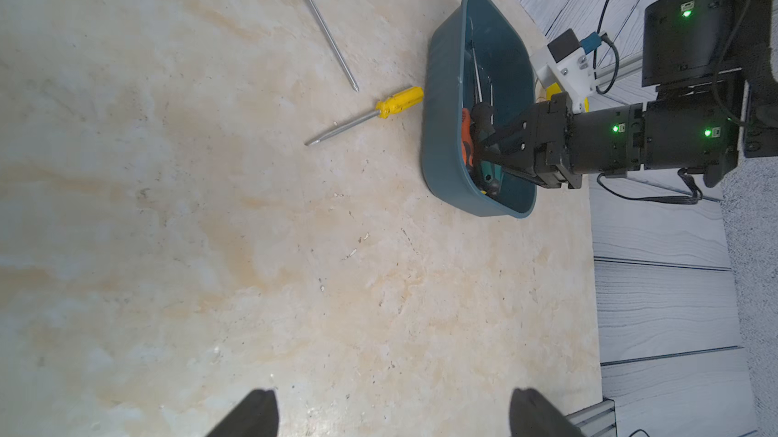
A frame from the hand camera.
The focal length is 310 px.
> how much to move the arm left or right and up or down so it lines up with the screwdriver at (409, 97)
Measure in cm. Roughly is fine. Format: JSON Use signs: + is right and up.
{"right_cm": 3, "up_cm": 5}
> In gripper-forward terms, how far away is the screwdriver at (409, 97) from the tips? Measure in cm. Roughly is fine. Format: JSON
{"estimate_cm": 29}
